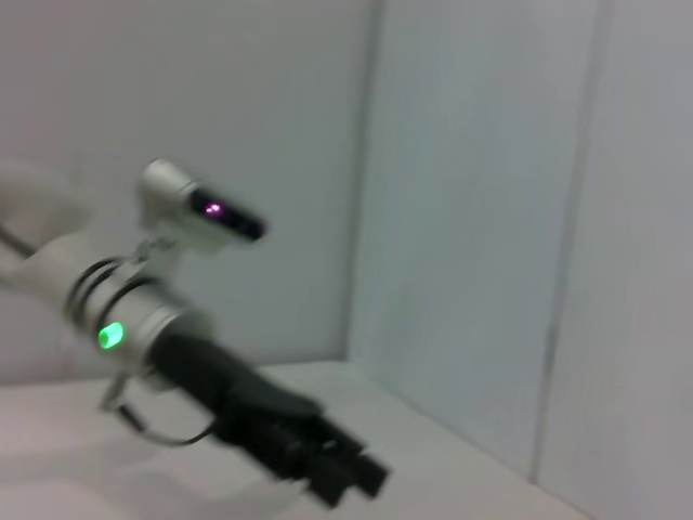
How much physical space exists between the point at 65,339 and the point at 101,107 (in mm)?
281

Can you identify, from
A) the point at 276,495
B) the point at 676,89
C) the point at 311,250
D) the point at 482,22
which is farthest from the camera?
the point at 311,250

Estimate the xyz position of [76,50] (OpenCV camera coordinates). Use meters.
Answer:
(-0.306, -0.234, 0.732)

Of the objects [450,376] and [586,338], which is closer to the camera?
[586,338]

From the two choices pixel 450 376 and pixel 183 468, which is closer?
pixel 183 468

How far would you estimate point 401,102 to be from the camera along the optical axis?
0.842 m

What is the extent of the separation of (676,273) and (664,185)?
68mm

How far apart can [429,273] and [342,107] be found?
10.44 inches

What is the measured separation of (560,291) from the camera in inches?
23.65

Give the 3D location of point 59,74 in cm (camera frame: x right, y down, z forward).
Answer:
(-32.5, -20.7, 73.0)

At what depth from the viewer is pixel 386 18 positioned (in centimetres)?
86.8

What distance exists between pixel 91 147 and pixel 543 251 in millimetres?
517

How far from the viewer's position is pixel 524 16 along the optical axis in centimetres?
64.6

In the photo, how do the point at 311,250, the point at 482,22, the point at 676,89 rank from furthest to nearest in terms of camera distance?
1. the point at 311,250
2. the point at 482,22
3. the point at 676,89

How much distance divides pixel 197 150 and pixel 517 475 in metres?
0.525

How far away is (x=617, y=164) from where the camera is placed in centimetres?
54.6

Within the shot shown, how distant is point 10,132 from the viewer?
723mm

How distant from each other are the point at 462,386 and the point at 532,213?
0.702 ft

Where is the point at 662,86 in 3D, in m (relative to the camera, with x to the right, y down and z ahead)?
(0.237, -0.136, 0.510)

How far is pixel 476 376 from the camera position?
70.8 cm

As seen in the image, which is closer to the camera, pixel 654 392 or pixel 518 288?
pixel 654 392

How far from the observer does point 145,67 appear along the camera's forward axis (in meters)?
0.768

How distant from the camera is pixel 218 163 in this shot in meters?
0.832
